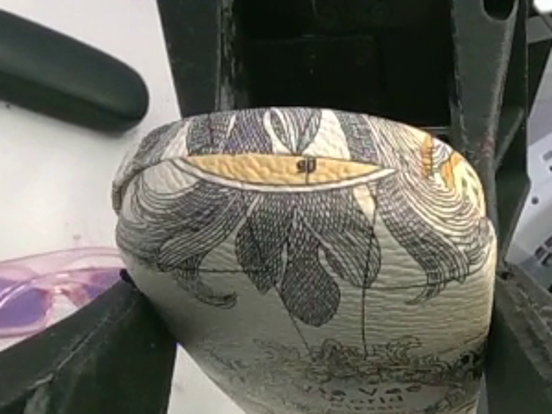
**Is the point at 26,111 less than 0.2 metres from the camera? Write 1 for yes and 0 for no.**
0

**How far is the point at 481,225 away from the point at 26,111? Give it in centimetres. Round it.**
Around 48 centimetres, point to point.

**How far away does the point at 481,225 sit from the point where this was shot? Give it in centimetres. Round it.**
That's 11 centimetres.

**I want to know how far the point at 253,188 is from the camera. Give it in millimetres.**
That's 106 millimetres.

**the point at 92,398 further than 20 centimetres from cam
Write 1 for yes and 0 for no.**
0

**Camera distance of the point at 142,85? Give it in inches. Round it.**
Depth: 23 inches.

